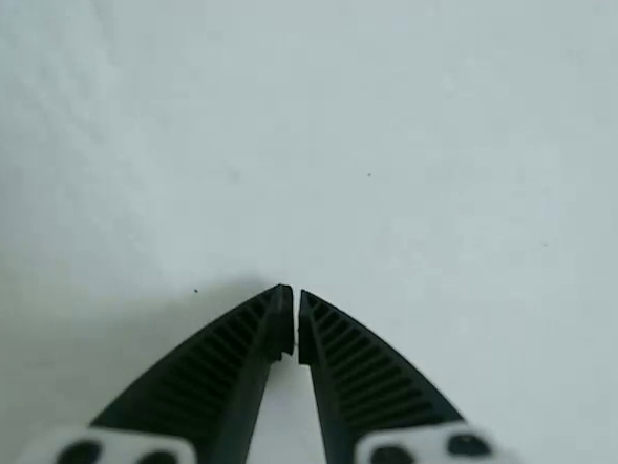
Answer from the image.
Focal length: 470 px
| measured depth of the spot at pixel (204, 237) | 130 millimeters. |
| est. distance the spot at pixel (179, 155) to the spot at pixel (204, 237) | 23 millimeters. |
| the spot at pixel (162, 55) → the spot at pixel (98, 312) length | 71 millimeters. |
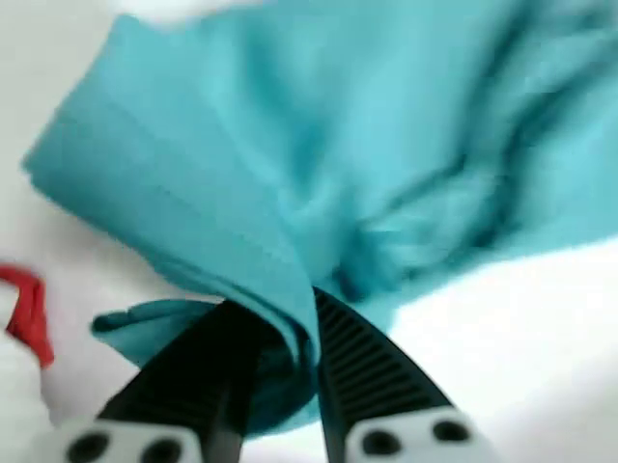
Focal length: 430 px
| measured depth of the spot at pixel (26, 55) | 141 millimeters. |
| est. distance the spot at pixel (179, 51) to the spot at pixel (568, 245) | 161 millimeters. |
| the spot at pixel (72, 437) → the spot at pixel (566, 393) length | 241 millimeters. |
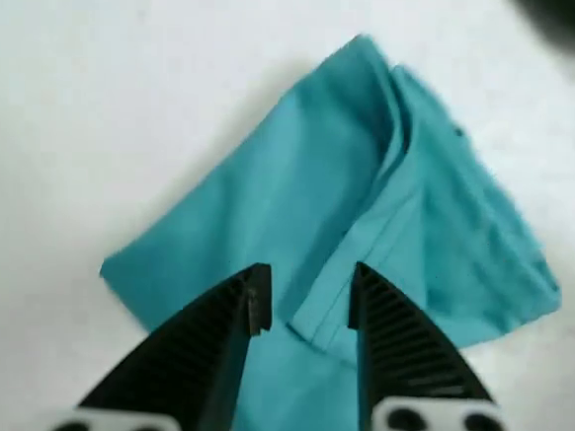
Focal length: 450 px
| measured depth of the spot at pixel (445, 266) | 203 millimeters. |
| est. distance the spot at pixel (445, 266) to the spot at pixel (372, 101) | 82 millimeters. |
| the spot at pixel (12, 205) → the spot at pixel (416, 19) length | 218 millimeters. |
